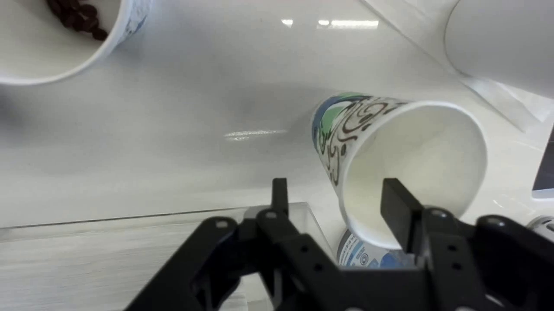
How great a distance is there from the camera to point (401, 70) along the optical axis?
0.857 feet

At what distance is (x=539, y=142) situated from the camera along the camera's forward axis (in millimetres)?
317

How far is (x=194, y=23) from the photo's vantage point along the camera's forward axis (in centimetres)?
22.3

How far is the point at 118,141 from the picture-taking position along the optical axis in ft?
0.804

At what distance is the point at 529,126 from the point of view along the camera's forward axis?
30.7 centimetres

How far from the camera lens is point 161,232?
10.20 inches

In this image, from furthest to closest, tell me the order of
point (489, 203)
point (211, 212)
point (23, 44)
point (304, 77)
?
point (489, 203)
point (211, 212)
point (304, 77)
point (23, 44)

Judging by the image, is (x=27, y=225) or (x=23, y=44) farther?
(x=27, y=225)

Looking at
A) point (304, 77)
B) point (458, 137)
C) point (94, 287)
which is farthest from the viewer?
point (304, 77)

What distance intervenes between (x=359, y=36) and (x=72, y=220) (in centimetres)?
27.5

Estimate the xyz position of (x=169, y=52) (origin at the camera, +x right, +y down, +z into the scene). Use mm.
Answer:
(-78, -75, 227)

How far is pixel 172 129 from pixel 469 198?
0.208 metres

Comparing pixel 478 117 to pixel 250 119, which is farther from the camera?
pixel 478 117

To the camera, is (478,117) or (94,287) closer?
(94,287)

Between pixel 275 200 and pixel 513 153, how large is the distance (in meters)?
0.293

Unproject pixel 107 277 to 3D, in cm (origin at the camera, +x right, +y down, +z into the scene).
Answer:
(-11.7, 8.2, 21.6)

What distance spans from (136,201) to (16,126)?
0.099 metres

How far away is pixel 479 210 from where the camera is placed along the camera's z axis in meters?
0.334

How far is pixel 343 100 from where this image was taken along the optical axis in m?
0.226

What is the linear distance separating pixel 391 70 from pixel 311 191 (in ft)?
0.404

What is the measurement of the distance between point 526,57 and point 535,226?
258 millimetres

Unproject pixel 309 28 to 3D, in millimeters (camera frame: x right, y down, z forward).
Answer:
(23, -96, 237)

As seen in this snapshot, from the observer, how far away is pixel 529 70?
0.191 m
